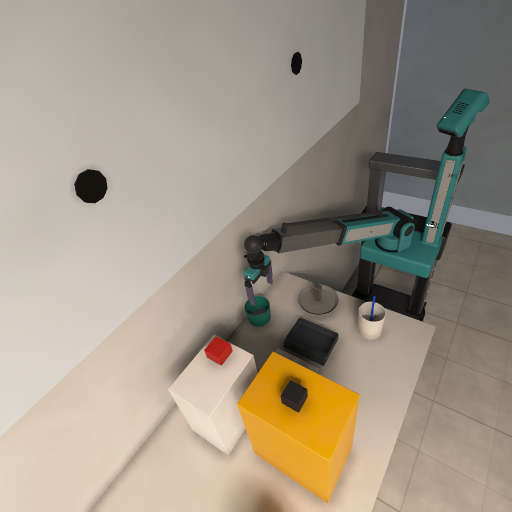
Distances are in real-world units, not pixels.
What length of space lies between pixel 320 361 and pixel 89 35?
124.5 cm

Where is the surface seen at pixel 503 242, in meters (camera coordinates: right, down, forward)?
(2.162, -0.118, 3.034)

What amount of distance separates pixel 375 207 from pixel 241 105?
1589 mm

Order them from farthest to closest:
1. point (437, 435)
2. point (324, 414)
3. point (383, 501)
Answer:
point (437, 435) → point (383, 501) → point (324, 414)

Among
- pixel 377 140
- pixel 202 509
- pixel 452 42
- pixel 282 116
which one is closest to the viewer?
pixel 282 116

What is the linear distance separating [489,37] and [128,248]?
329.7 cm

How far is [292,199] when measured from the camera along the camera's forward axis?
5.291 feet

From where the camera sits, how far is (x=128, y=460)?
1.161 meters

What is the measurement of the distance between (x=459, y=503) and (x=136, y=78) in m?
2.283

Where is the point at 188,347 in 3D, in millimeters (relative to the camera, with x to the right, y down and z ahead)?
(-245, 332, 1261)

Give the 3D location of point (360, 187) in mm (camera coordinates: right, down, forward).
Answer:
(737, -483, 2449)

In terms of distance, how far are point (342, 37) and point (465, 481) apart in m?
2.147

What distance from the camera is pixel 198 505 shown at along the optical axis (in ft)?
3.425

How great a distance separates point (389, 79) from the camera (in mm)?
2285

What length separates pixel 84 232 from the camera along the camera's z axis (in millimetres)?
369

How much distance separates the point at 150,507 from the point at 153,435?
21.4 centimetres

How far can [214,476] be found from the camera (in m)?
1.096

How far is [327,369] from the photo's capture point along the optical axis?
4.319 ft

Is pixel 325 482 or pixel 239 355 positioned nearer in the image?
pixel 325 482

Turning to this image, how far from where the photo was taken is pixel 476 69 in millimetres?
2743

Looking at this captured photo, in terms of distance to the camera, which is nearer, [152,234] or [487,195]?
[152,234]

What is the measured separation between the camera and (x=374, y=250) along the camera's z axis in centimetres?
179.3
